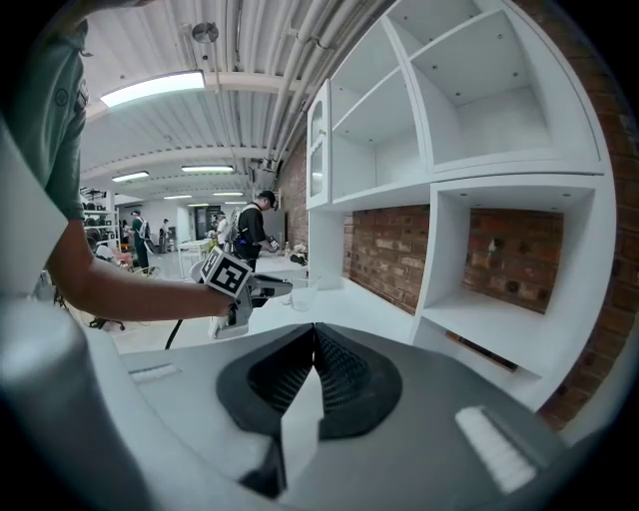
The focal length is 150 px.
Q: Work out how far point <246, 160> is from the camera's viewpoint.
A: Estimated at 334 centimetres.
Q: Please tell me the depth of point <289, 239> as seen from the camera.
A: About 289 centimetres.
Q: How far does the camera sit from point <256, 154>?
A: Around 286 centimetres.
Q: Compute the norm of the vector from point <287, 164> to point <402, 317>.
A: About 319 centimetres apart.
Q: Point <402, 317> and point <372, 192>: which is further from the camera?
A: The farther one is point <402, 317>.
Q: Give me the range from the camera to point <421, 316>.
A: Estimated at 26 centimetres.
